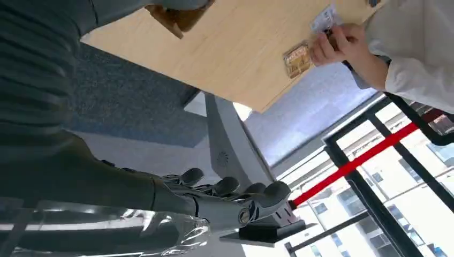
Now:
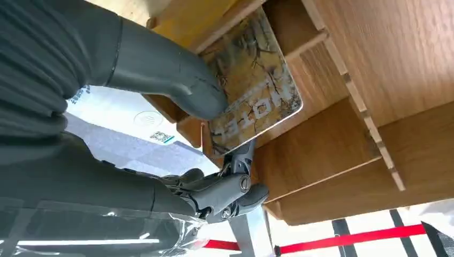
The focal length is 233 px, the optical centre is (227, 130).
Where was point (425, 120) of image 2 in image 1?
out of view
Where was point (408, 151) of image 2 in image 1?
out of view
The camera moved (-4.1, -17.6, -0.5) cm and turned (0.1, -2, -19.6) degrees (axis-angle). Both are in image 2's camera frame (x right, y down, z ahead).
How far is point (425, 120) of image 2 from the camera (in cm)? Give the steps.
Same point in image 1: out of view, so can't triangulate
Depth ≈ 17.9 cm
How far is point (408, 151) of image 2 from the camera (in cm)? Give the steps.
Same point in image 1: out of view, so can't triangulate
Depth ≈ 17.6 cm
